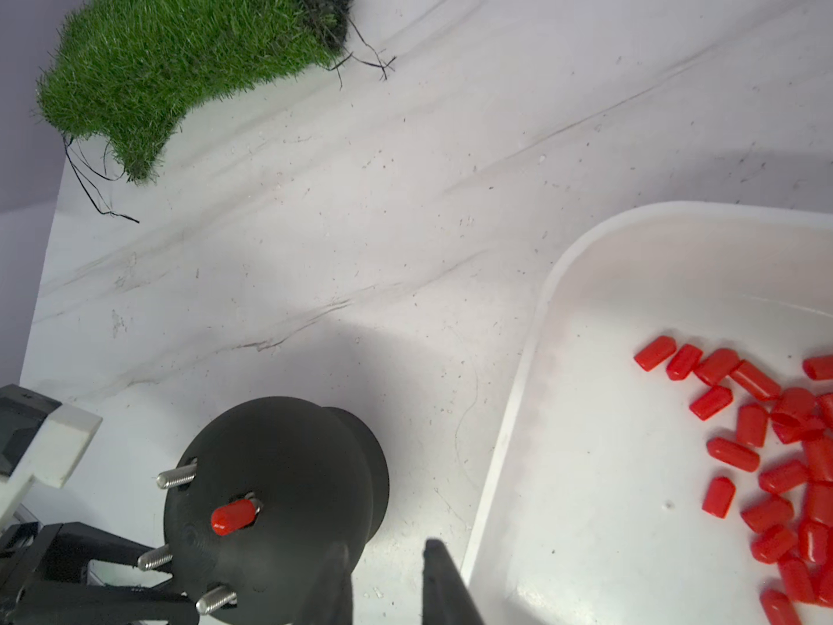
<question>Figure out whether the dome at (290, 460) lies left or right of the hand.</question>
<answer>left</answer>
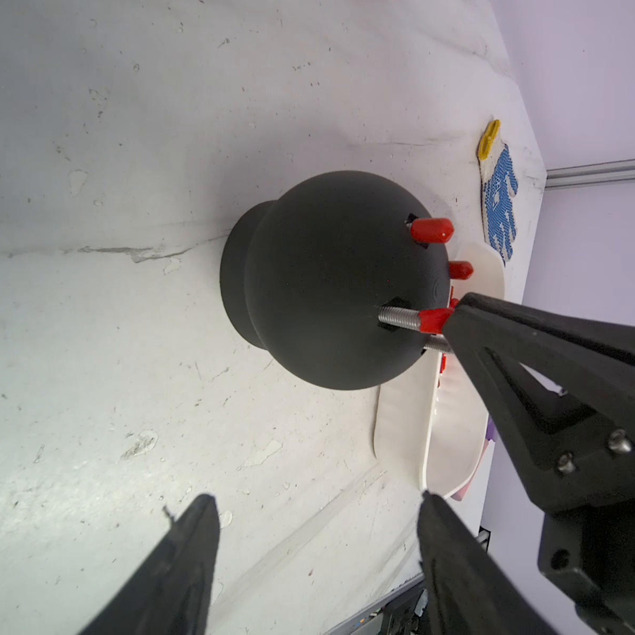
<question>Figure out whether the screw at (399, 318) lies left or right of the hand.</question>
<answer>right</answer>
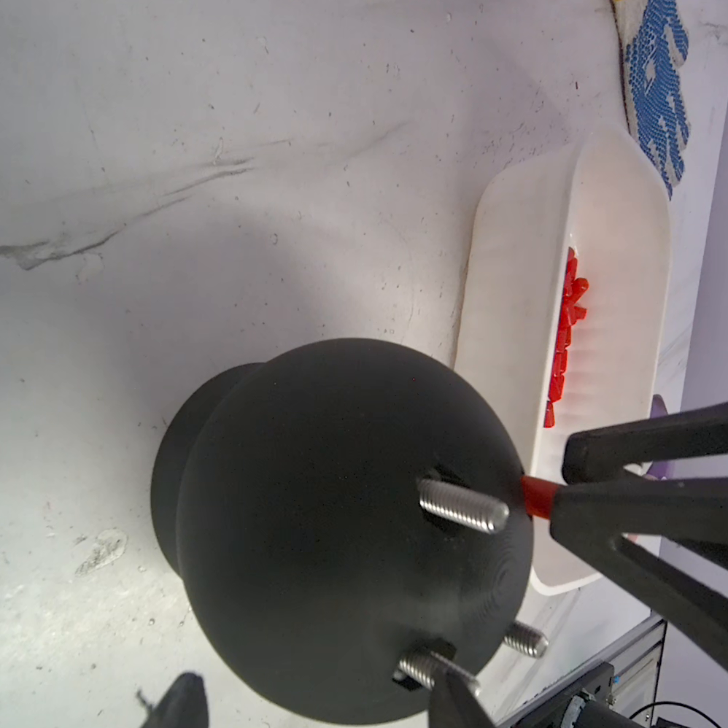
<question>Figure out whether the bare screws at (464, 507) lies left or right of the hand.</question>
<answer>right</answer>
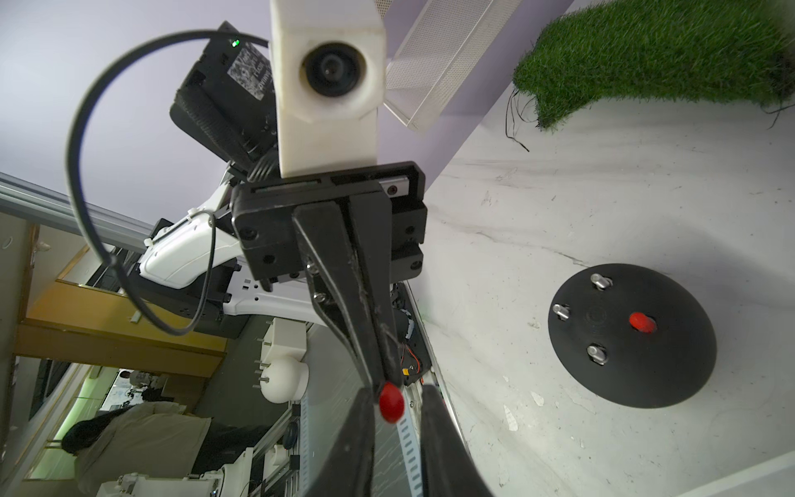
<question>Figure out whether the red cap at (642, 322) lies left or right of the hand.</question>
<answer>right</answer>
